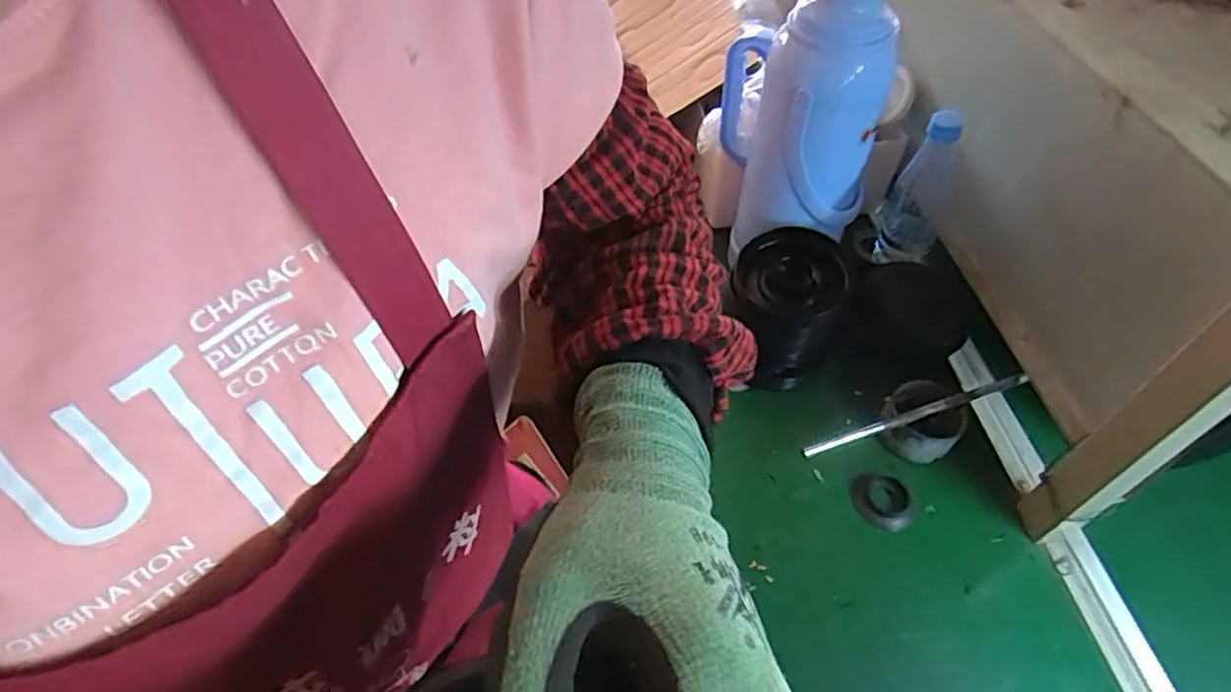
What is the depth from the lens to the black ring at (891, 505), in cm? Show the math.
Edges: (851, 502), (912, 502)
Real span across the line of sight ≈ 6.2 cm
Span in pixels = 912 − 851 = 61 px
Focal length ≈ 670 px
Depth = focal length × real span / span in pixels = 670 × 6.2 / 61 = 68.1 cm
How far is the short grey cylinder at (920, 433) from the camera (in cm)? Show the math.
Edges: (880, 417), (968, 417)
Real span across the line of sight ≈ 9.3 cm
Span in pixels = 968 − 880 = 88 px
Depth = focal length × real span / span in pixels = 670 × 9.3 / 88 = 70.8 cm
